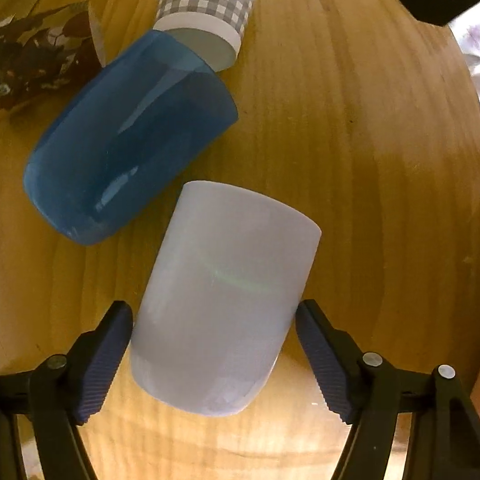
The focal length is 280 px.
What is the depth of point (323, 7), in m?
0.162
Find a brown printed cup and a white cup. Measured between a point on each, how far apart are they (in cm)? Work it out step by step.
Brown printed cup: at (17, 69), depth: about 11.7 cm
White cup: at (224, 305), depth: about 9.3 cm
Difference across the image: about 17.5 cm
Depth difference = 11.7 - 9.3 = 2.4 cm
Total distance = sqrt(difference across the image^2 + depth difference^2) = sqrt(17.5^2 + 2.4^2) = 17.7 cm
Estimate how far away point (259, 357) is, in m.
0.096
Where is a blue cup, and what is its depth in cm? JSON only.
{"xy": [130, 147], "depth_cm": 11.0}
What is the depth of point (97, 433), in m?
0.154
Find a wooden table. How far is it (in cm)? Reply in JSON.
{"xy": [369, 156], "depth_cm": 15.4}
